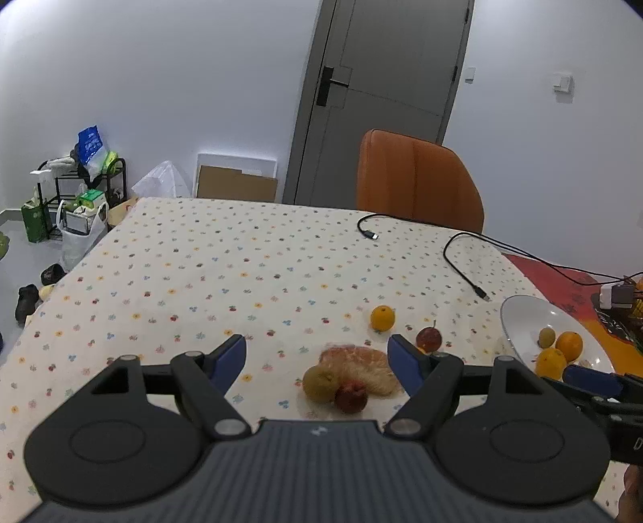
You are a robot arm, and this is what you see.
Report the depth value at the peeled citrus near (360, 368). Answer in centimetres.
22.3
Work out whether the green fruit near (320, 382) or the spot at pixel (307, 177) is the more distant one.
spot at pixel (307, 177)
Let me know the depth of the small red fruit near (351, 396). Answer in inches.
7.8
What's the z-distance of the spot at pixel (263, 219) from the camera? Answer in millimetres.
449
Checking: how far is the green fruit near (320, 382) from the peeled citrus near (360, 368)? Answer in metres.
0.039
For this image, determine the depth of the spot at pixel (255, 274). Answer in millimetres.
327
